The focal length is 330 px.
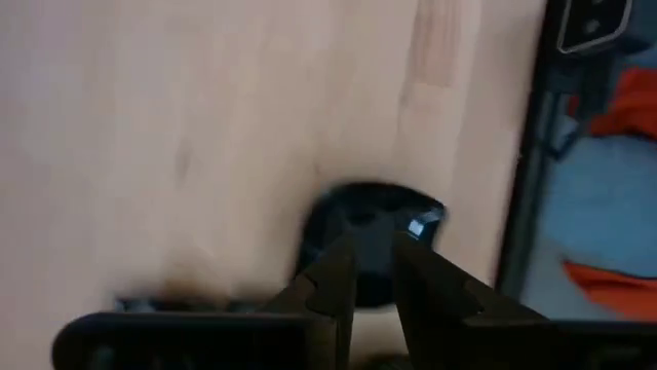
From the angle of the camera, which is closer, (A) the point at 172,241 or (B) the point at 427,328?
(B) the point at 427,328

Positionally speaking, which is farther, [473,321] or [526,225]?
[526,225]

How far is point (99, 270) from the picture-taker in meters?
0.216

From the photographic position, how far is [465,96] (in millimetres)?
243

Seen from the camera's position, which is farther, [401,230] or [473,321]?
[401,230]

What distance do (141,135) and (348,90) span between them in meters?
0.140

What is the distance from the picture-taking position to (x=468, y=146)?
0.810ft

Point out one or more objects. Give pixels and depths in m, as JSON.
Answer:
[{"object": "dark round plate", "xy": [365, 231], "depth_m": 0.214}]

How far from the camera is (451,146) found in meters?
0.245

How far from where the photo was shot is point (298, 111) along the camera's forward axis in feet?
0.742

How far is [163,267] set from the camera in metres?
0.222

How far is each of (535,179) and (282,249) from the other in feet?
0.656

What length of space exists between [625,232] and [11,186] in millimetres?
455

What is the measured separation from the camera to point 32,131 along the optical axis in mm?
205

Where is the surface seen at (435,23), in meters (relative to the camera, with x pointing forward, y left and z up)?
(0.235, -0.074, 0.117)

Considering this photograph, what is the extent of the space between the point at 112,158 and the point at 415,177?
204mm

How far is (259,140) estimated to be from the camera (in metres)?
0.224

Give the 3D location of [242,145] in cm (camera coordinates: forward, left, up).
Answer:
(22.3, 5.9, 2.9)
